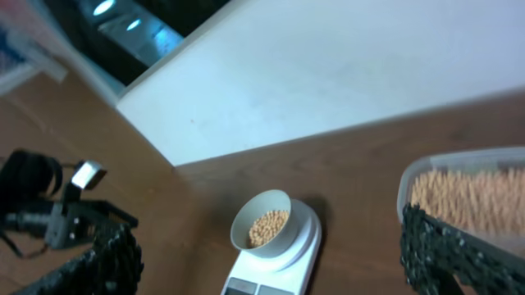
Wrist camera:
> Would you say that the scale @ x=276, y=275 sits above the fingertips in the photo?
No
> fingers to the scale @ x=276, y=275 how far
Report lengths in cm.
Approx. 36.6 cm
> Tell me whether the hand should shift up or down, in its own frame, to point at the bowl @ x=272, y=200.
Down
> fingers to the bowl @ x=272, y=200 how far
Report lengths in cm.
Approx. 40.5 cm
